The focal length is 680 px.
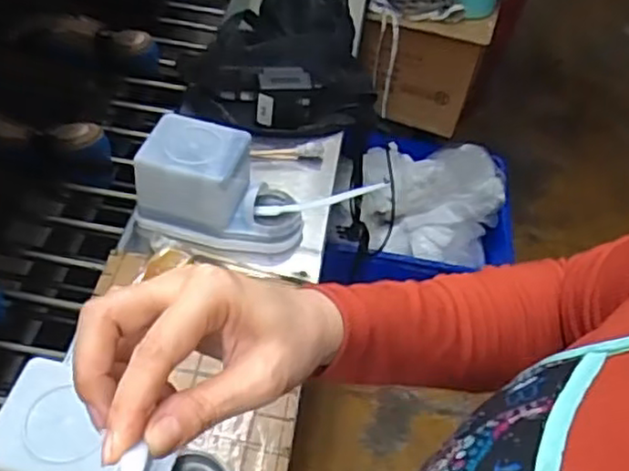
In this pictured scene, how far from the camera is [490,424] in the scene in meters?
0.26

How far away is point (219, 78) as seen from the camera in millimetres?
977

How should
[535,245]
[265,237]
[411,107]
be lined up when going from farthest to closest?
[535,245] > [411,107] > [265,237]

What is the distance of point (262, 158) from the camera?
932 millimetres

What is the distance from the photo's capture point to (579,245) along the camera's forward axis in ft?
7.23

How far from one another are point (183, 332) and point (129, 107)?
2.811ft

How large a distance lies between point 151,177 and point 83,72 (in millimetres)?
420

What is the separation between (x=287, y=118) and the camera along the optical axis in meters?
0.96

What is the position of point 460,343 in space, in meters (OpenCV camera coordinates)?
(0.082, 0.061, 0.383)

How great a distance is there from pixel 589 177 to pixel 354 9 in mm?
1296

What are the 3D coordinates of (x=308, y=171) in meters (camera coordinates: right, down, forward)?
(-0.008, -0.088, 0.934)

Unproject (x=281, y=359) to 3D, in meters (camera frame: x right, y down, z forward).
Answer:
(-0.014, 0.053, 0.289)

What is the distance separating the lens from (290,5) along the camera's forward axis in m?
1.16

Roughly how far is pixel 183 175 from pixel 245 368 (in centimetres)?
50.0

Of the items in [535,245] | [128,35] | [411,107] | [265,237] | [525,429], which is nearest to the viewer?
[525,429]

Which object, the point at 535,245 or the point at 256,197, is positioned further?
the point at 535,245

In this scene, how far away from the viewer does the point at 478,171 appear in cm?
169.7

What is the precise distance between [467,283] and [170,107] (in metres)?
0.76

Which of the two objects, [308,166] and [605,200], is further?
[605,200]

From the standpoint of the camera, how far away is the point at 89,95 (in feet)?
3.60

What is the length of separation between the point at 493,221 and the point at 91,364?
1469 mm

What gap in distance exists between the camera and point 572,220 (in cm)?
223.0

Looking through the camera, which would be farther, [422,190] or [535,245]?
[535,245]
